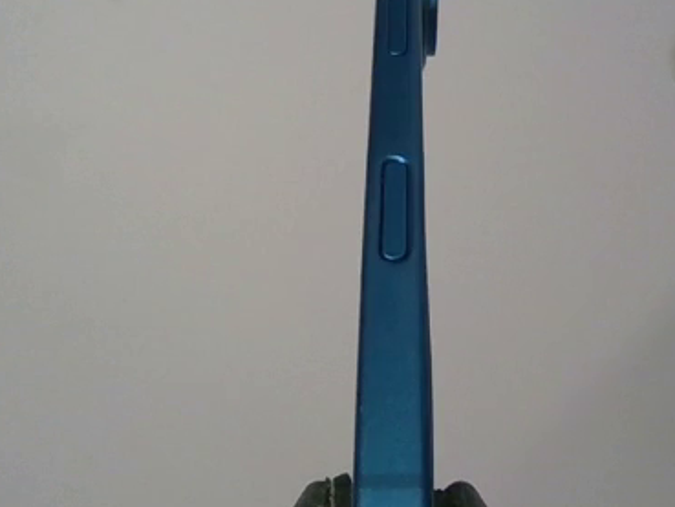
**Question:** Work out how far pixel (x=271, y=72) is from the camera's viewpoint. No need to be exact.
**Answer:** 47 centimeters.

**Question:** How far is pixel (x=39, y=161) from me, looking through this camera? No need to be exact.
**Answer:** 49 centimeters.

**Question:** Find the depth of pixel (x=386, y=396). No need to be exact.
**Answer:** 9 centimeters.

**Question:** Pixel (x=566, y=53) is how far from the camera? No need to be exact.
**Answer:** 44 centimeters.

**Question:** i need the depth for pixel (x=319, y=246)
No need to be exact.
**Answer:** 47 centimeters.

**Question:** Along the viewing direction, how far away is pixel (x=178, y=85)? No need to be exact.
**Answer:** 47 centimeters.

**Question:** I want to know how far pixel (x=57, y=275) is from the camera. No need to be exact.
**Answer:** 49 centimeters.

